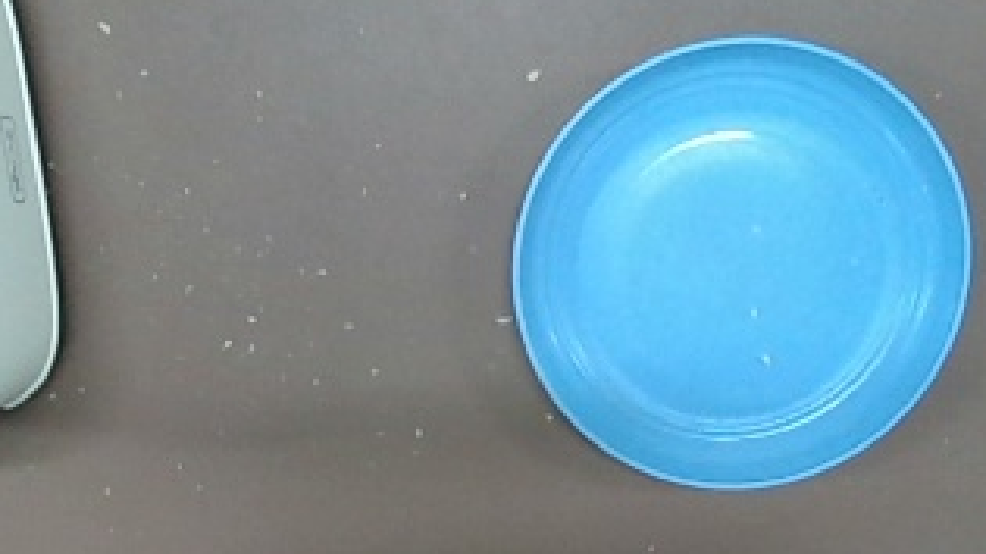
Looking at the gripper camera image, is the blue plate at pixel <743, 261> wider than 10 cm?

Yep

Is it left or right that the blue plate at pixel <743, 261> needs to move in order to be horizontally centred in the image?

Left

